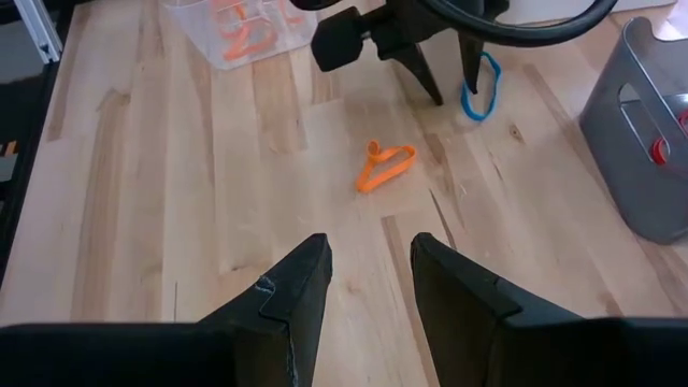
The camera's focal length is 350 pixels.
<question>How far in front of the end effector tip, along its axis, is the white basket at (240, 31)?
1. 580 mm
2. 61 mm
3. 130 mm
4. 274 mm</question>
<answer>4</answer>
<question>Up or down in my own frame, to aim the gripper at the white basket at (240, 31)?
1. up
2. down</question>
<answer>1</answer>
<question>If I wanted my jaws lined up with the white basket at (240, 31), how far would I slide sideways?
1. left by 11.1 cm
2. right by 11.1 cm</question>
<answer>1</answer>
